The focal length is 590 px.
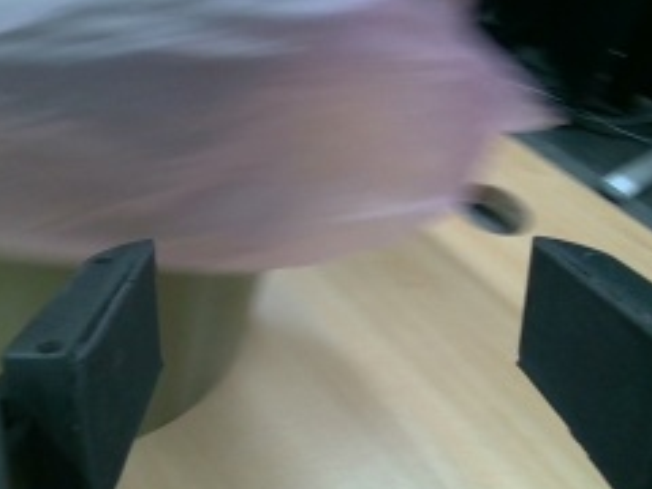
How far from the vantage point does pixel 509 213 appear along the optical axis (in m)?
0.389

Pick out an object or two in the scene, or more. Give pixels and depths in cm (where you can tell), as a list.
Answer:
- bin [210, 330]: 22.3 cm
- bag [129, 88]

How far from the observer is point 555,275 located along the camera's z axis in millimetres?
94

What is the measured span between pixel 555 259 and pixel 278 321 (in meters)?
0.209

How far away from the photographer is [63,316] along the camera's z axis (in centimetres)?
7.2

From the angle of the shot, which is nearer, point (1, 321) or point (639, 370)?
point (639, 370)

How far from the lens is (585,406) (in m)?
0.087

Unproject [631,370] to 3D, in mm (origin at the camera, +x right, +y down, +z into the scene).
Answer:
(38, 16, 77)

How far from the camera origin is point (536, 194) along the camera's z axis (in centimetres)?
40.9

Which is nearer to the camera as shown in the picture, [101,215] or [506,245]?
[101,215]

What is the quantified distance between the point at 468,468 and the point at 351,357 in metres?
0.070

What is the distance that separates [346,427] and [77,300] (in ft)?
0.665

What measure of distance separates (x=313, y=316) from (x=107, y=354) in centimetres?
22.8

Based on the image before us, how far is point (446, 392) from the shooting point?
0.930 feet

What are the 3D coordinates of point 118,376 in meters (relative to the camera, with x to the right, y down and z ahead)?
(-0.027, 0.017, 0.076)

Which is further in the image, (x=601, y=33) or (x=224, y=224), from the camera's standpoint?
(x=601, y=33)

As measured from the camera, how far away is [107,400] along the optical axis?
0.072m

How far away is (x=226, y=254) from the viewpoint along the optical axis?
0.146 metres
